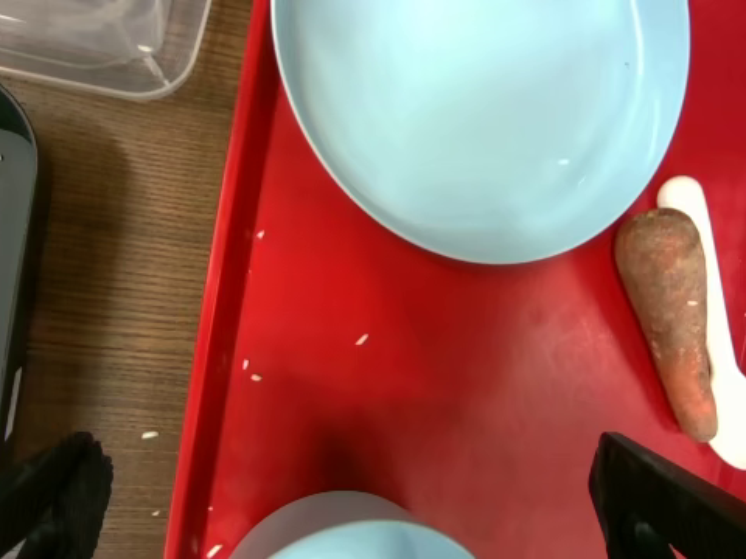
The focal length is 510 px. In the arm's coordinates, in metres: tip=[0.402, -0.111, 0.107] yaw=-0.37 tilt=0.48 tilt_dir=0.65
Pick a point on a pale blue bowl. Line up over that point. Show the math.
Pale blue bowl: at (490, 107)
Where the gripper would land: (274, 349)
Gap right in the image ≈ 0.093 m
Gap up in the image ≈ 0.104 m
Image right, in the arm's axes = (cos(yaw), sin(yaw)) = (cos(-0.37), sin(-0.37)) = (0.932, -0.362)
Image up, in the arm's axes = (-sin(yaw), cos(yaw)) = (0.362, 0.932)
Move = gap right × image right + gap up × image up = 0.093 × (0.932, -0.362) + 0.104 × (0.362, 0.932) = (0.124, 0.063) m
Goal = tip + move = (0.402, -0.111) + (0.124, 0.063) = (0.526, -0.048) m
Distance to move = √(0.124² + 0.063²) = 0.139 m
Lined up before the move (within 0.02 m)? 0.139 ≥ 0.02, so no
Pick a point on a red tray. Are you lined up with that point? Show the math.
Red tray: at (448, 416)
Where the gripper would land: (274, 349)
Gap right in the image ≈ 0.079 m
Gap up in the image ≈ -0.034 m
Image right, in the arm's axes = (cos(yaw), sin(yaw)) = (cos(-0.37), sin(-0.37)) = (0.932, -0.362)
Image up, in the arm's axes = (-sin(yaw), cos(yaw)) = (0.362, 0.932)
Move = gap right × image right + gap up × image up = 0.079 × (0.932, -0.362) + (-0.034) × (0.362, 0.932) = (0.061, -0.060) m
Goal = tip + move = (0.402, -0.111) + (0.061, -0.060) = (0.463, -0.171) m
Distance to move = √(0.061² + (-0.060)²) = 0.086 m
Lined up (within 0.02 m)? 0.086 ≥ 0.02, so no
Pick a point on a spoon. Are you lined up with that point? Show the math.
Spoon: at (739, 443)
Where the gripper would land: (274, 349)
Gap right in the image ≈ 0.240 m
Gap up in the image ≈ -0.056 m
Image right, in the arm's axes = (cos(yaw), sin(yaw)) = (cos(-0.37), sin(-0.37)) = (0.932, -0.362)
Image up, in the arm's axes = (-sin(yaw), cos(yaw)) = (0.362, 0.932)
Move = gap right × image right + gap up × image up = 0.240 × (0.932, -0.362) + (-0.056) × (0.362, 0.932) = (0.203, -0.139) m
Goal = tip + move = (0.402, -0.111) + (0.203, -0.139) = (0.605, -0.250) m
Distance to move = √(0.203² + (-0.139)²) = 0.246 m
Lined up (within 0.02 m)? 0.246 ≥ 0.02, so no
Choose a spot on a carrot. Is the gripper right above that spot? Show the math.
Carrot: at (658, 243)
Where the gripper would land: (274, 349)
Gap right in the image ≈ 0.159 m
Gap up in the image ≈ 0.046 m
Image right, in the arm's axes = (cos(yaw), sin(yaw)) = (cos(-0.37), sin(-0.37)) = (0.932, -0.362)
Image up, in the arm's axes = (-sin(yaw), cos(yaw)) = (0.362, 0.932)
Move = gap right × image right + gap up × image up = 0.159 × (0.932, -0.362) + 0.046 × (0.362, 0.932) = (0.165, -0.015) m
Goal = tip + move = (0.402, -0.111) + (0.165, -0.015) = (0.567, -0.126) m
Distance to move = √(0.165² + (-0.015)²) = 0.166 m
Lined up (within 0.02 m)? 0.166 ≥ 0.02, so no
